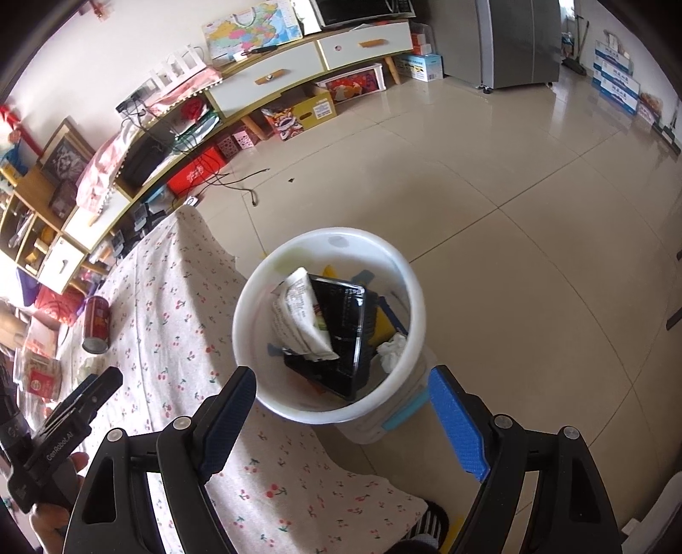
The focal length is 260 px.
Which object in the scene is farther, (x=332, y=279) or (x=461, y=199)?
(x=461, y=199)

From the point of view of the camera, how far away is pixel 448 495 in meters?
0.359

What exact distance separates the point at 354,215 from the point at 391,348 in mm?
489

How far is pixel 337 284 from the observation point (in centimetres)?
25.2

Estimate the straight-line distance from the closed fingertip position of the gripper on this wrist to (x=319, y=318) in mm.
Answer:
137

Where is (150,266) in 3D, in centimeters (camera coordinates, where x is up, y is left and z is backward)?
(5.2, 29.5, -32.2)

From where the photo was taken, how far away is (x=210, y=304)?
0.960 feet

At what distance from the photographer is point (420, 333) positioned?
197 millimetres

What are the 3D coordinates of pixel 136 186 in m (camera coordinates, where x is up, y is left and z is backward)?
(0.512, 0.925, -0.820)

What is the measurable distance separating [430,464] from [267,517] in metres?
0.351

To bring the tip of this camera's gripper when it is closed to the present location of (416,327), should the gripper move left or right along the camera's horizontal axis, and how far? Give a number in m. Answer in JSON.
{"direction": "right", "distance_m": 0.056}

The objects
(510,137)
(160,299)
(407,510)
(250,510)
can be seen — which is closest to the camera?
(250,510)

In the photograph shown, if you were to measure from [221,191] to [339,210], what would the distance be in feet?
1.855

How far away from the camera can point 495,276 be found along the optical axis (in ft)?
1.664

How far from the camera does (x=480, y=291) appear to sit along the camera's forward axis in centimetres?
50.4

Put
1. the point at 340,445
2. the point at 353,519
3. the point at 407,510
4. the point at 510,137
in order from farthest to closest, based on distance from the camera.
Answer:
the point at 510,137 → the point at 340,445 → the point at 407,510 → the point at 353,519

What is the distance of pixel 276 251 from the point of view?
0.272 metres

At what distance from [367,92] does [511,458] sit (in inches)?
55.81

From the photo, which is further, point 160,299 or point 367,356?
point 160,299

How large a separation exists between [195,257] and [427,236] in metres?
0.495

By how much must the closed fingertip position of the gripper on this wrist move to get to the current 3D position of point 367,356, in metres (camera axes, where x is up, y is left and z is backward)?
(-0.017, -0.022, -0.115)

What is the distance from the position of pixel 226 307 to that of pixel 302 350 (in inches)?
4.95

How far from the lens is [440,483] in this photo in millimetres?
374

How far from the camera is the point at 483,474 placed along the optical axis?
0.054 metres

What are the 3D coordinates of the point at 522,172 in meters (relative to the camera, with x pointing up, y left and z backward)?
(0.394, -0.556, -0.601)

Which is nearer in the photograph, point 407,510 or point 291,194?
point 407,510

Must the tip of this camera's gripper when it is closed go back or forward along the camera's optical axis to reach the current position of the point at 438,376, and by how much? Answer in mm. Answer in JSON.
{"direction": "back", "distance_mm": 30}
